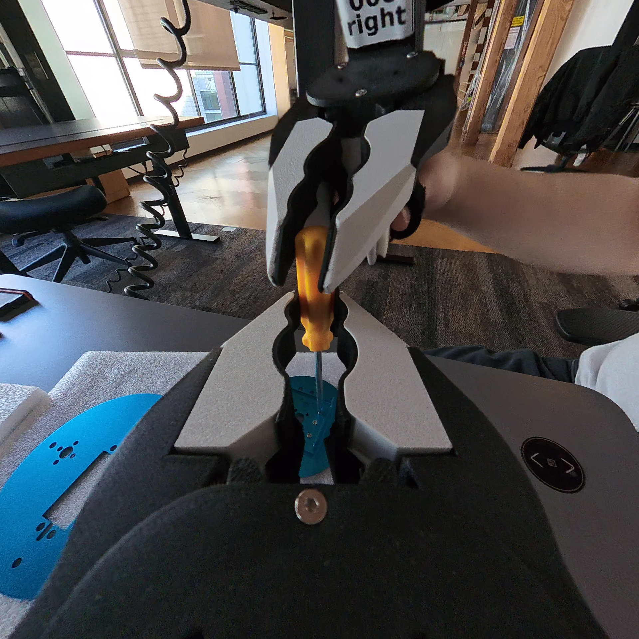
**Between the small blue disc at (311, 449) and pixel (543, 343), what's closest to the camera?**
The small blue disc at (311, 449)

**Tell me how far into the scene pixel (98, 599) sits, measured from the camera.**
4.0 cm

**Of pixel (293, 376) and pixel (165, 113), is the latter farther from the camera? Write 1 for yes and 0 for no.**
1

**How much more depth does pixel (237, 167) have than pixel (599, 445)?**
357.6 cm

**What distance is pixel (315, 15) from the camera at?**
39.4 cm

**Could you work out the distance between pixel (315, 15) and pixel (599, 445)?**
60.8 cm

